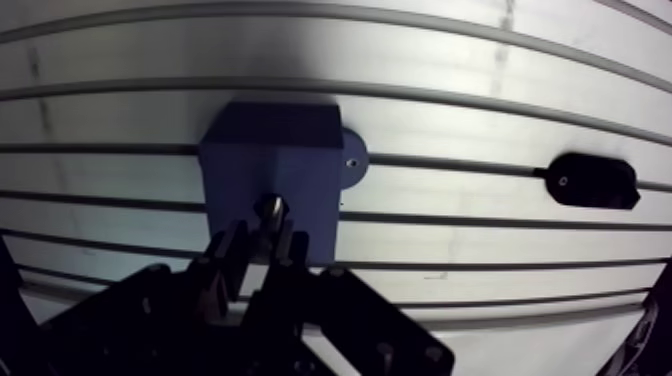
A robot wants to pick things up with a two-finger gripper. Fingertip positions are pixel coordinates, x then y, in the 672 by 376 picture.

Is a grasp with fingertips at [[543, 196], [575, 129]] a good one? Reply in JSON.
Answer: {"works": false, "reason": "slips"}

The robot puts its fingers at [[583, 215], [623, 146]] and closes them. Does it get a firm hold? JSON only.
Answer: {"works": true}

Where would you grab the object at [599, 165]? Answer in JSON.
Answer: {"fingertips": [[584, 215], [611, 145]]}

